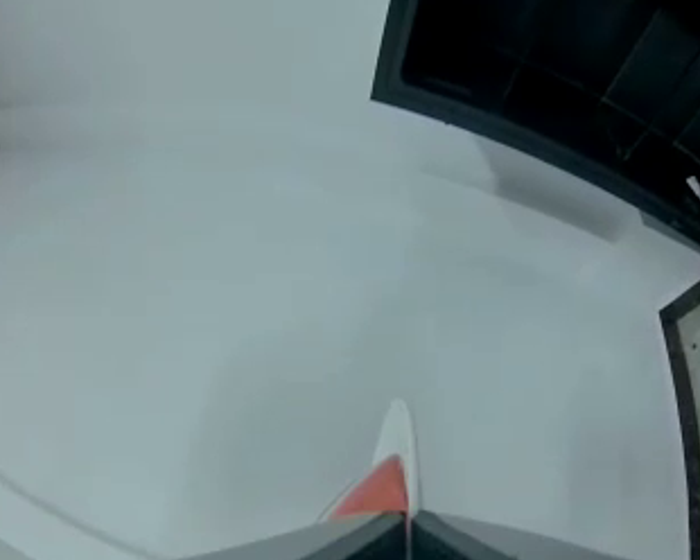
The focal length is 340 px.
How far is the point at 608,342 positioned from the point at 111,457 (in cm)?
113.3

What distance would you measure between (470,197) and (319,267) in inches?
16.19

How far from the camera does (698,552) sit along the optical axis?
14.74 inches

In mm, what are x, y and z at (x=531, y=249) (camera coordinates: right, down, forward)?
(483, -96, 847)

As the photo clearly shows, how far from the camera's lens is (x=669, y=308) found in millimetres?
765

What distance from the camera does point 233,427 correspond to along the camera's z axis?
54.9 centimetres

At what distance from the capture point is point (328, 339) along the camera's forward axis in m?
0.666

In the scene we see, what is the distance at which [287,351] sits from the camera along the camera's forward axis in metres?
0.645

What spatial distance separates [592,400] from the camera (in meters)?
0.622

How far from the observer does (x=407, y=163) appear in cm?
82.6

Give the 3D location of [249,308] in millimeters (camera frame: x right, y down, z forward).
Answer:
(-206, 54, 697)

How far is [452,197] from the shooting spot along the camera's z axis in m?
0.844

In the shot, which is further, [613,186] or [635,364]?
[635,364]

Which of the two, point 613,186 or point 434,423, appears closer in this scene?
point 613,186

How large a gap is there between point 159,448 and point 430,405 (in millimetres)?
497

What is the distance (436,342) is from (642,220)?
0.610 metres

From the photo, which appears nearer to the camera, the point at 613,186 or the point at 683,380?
the point at 613,186
